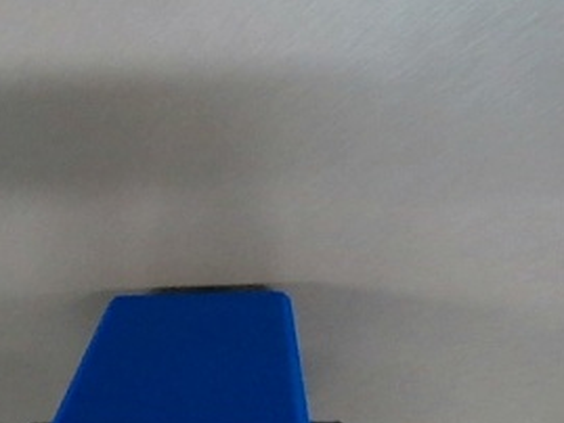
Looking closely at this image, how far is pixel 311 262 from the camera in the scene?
21.0 centimetres

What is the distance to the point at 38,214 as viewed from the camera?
0.204m

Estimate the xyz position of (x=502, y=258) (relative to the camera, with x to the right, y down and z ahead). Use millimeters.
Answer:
(56, 12, 212)

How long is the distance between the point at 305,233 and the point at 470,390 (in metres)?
0.061

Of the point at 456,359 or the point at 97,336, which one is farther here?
the point at 456,359

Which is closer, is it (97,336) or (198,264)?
(97,336)

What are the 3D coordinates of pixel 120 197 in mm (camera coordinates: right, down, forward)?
(-41, -4, 204)

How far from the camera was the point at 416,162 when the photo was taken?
0.206m

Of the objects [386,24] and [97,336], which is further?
[386,24]

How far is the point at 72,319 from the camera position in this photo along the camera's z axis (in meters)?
0.210

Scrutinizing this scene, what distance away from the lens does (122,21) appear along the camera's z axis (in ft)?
0.642

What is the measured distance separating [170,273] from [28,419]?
2.20 inches

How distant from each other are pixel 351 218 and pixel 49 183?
7.7 centimetres

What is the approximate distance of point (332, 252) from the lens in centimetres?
20.9

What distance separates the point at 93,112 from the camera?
7.86 inches

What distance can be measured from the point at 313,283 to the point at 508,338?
53mm

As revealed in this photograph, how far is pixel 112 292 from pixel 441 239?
3.38 inches

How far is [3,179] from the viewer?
202mm

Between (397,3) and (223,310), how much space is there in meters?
0.086

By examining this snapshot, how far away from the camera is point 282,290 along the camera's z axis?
21.1 centimetres

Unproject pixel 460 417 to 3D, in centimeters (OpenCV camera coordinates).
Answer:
(4.7, 5.5, 22.0)
